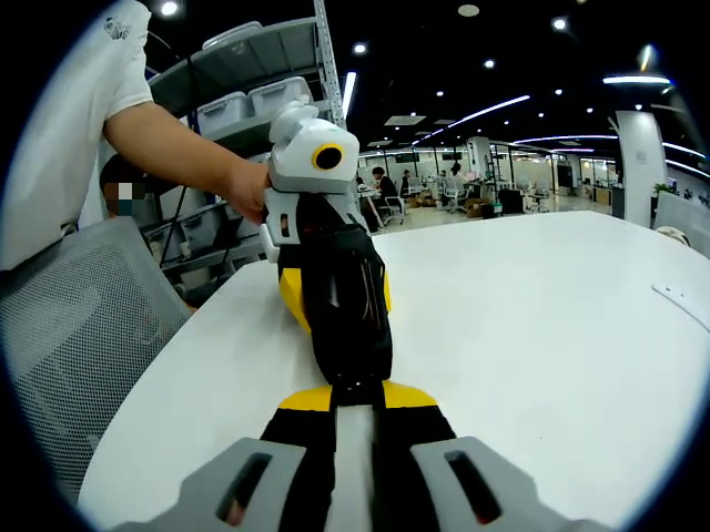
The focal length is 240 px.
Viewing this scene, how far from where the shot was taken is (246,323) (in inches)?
8.79

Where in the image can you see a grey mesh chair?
(79,333)

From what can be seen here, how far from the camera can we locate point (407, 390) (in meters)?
0.094

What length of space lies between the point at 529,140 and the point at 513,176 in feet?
5.096

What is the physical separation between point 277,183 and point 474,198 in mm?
4747

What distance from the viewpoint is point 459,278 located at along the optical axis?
24.2 centimetres

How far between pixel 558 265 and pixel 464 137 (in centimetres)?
633.0

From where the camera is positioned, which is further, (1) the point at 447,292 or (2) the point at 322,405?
(1) the point at 447,292

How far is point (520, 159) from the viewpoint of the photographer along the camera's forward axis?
165.08 inches

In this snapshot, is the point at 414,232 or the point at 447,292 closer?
the point at 447,292

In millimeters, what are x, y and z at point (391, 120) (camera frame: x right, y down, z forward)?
(751, -3580, 4597)

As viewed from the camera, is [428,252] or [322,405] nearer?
[322,405]

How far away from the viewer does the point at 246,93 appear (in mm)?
1150

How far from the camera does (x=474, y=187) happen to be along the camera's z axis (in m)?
4.149

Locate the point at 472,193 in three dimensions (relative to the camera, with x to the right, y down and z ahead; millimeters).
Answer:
(2320, -1644, 4215)

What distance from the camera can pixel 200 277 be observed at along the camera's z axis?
5.621ft

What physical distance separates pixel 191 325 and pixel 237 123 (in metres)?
0.893

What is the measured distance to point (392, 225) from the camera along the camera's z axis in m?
4.349
